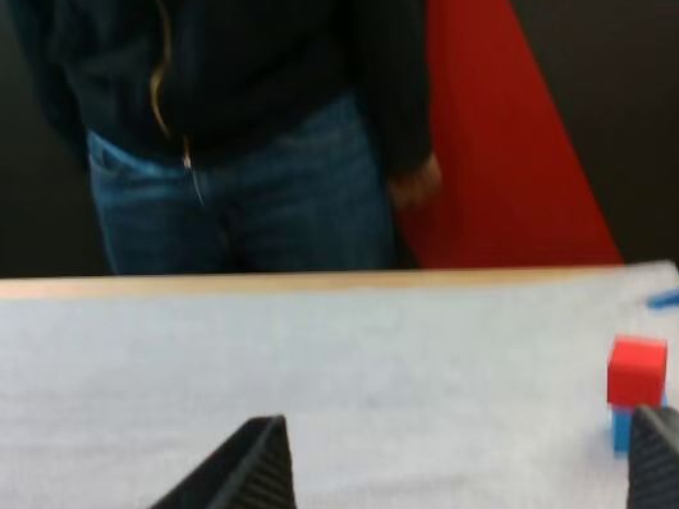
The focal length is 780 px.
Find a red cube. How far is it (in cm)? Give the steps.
Position in the image: (637, 365)
Edges: (609, 371), (665, 375)
Span in the image = sqrt((665 - 609)^2 + (375 - 371)^2) = 56 px
True span: about 3.9 cm
Depth = focal length * true span / span in the image = 780 * 3.9 / 56 = 54.3 cm
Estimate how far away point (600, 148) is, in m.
1.03
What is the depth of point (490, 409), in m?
0.66
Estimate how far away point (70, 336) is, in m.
0.82
